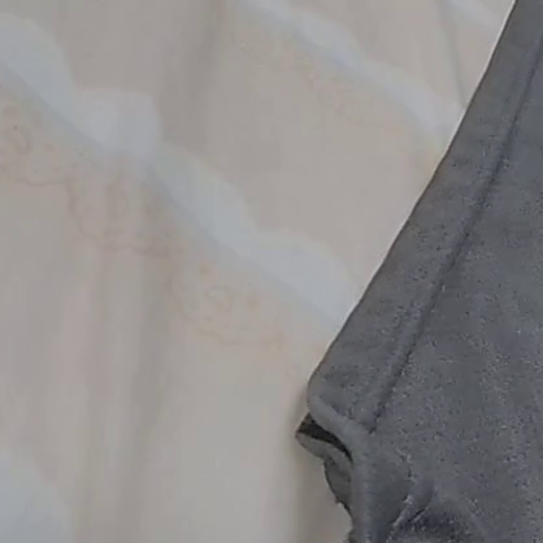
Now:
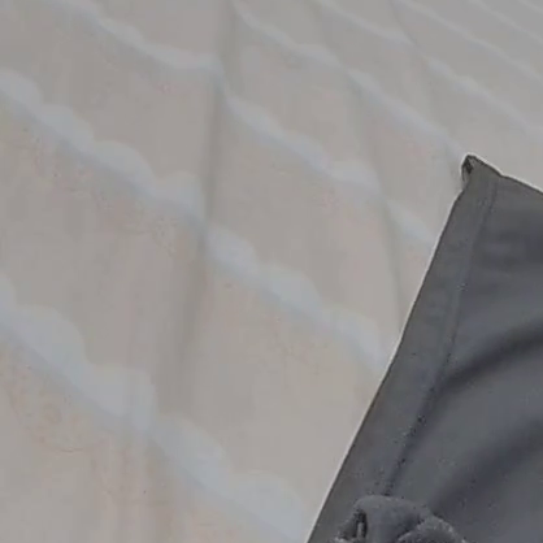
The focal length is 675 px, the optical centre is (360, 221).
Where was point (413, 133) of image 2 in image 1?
out of view
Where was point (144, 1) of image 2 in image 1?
out of view
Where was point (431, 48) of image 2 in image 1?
out of view
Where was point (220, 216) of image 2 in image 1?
out of view
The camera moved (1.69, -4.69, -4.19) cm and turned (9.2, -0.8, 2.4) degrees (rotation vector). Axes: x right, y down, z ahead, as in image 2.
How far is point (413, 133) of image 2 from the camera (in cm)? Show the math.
Same point in image 1: out of view, so can't triangulate
Estimated depth ≈ 35.5 cm
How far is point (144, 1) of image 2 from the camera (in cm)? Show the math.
Same point in image 1: out of view, so can't triangulate
Estimated depth ≈ 33.4 cm
